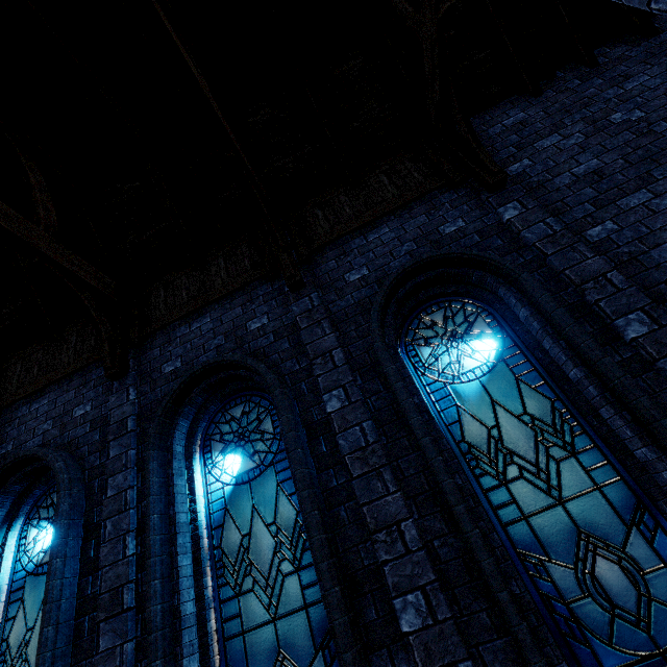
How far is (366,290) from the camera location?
4.46m

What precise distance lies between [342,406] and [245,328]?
6.40 ft

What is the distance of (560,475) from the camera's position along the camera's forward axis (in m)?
3.19

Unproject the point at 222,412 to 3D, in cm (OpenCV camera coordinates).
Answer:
(-157, 111, 470)

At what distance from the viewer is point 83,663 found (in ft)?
10.9

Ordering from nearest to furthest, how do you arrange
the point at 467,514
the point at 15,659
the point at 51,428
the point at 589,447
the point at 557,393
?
the point at 467,514
the point at 589,447
the point at 557,393
the point at 15,659
the point at 51,428

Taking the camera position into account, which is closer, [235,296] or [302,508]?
[302,508]

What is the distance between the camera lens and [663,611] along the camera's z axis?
2596mm

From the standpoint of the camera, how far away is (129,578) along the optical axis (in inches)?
139

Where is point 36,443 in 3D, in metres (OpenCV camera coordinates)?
(-4.42, 1.64, 4.97)

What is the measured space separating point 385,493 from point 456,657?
1.21 meters

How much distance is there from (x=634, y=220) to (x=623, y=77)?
2809 millimetres

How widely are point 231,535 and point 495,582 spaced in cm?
280

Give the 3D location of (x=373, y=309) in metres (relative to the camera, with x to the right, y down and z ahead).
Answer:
(0.47, -0.29, 3.95)

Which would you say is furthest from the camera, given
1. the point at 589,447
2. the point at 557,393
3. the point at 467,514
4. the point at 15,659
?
the point at 15,659

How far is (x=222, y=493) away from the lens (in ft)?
13.6

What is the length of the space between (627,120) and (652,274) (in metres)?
2.57

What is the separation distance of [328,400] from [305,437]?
48 cm

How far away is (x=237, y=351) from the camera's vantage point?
182 inches

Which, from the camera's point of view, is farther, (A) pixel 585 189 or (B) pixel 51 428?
(B) pixel 51 428

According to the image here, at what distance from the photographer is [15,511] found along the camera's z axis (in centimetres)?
486

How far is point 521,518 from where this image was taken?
10.3 ft

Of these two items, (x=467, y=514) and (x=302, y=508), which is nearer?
(x=467, y=514)
